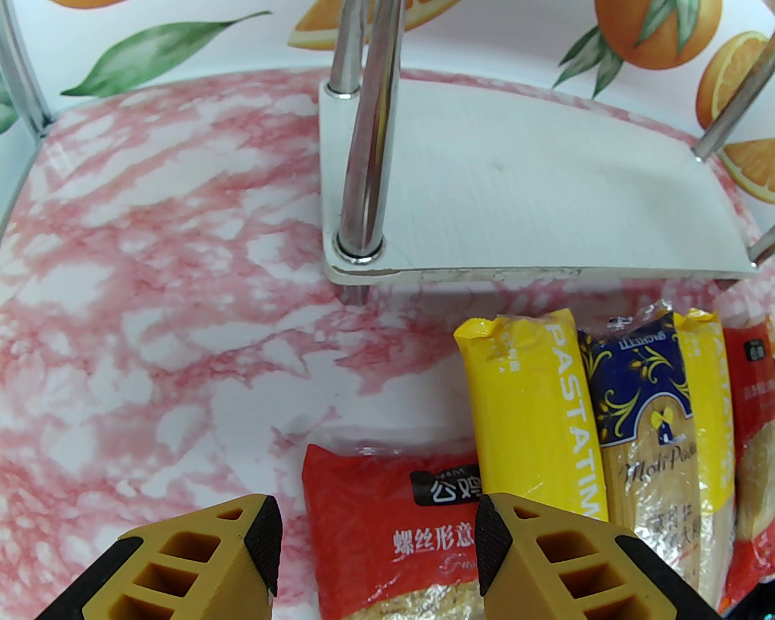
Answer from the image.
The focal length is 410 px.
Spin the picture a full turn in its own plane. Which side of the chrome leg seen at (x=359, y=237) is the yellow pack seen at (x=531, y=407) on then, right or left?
right
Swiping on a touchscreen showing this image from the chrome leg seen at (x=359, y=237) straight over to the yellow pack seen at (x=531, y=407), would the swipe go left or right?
right
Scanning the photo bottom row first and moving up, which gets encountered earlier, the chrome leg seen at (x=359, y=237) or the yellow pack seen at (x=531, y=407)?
the yellow pack
